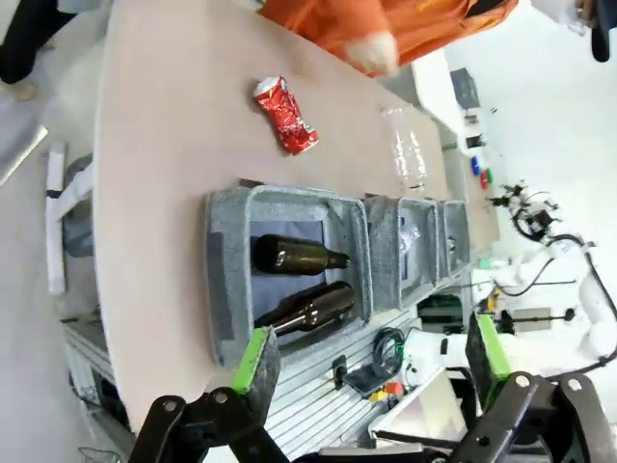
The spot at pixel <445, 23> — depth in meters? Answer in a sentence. The camera is 0.625 metres from the spot at pixel <445, 23>.
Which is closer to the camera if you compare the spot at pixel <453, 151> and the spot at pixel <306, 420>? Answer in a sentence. That would be the spot at pixel <306, 420>.
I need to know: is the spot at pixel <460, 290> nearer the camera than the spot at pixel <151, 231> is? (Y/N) N.
